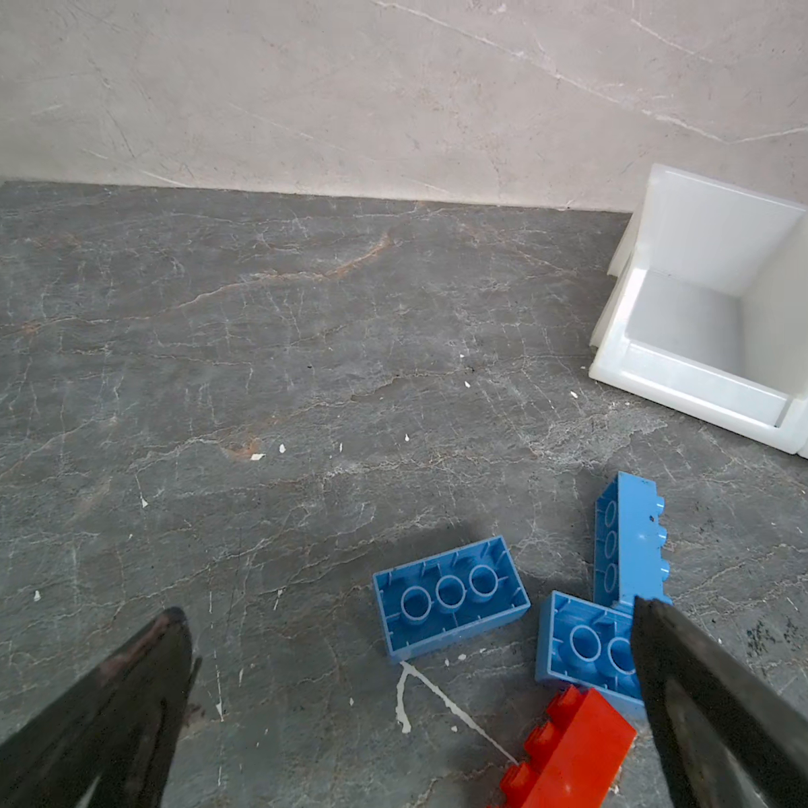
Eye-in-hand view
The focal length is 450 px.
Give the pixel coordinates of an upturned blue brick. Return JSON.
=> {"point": [450, 598]}
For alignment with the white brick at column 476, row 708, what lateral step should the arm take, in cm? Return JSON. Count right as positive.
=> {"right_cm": null}
